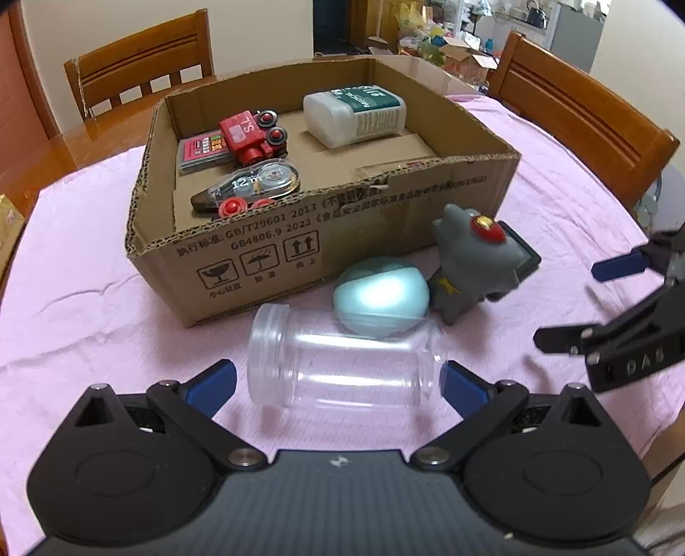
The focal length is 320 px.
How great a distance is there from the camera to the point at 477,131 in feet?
0.696

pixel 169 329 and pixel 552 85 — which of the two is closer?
pixel 169 329

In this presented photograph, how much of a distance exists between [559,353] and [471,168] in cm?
12.3

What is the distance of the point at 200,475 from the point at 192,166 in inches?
10.83

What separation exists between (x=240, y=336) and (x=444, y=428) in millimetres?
133

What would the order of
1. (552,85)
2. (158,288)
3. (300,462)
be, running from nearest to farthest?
1. (300,462)
2. (158,288)
3. (552,85)

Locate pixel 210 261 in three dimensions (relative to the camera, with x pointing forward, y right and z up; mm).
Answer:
(153, -65, 13)

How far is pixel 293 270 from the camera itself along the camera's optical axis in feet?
0.609

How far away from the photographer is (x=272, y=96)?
0.311 m

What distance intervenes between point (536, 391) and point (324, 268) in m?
0.160

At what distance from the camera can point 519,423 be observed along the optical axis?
0.256 ft

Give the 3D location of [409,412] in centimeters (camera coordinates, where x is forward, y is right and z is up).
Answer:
(16.6, 4.0, -7.0)

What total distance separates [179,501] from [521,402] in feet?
0.292

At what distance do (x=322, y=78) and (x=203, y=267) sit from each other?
288 millimetres

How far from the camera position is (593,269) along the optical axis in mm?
206

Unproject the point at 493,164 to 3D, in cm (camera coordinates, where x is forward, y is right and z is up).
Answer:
(17.6, 9.9, 7.9)

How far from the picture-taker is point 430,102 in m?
0.252

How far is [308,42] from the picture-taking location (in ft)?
5.263

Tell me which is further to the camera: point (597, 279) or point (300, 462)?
point (597, 279)

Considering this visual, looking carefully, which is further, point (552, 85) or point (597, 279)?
point (552, 85)

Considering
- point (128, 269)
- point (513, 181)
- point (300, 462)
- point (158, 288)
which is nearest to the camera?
point (300, 462)

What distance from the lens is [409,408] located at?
165 mm

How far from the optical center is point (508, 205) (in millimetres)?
265
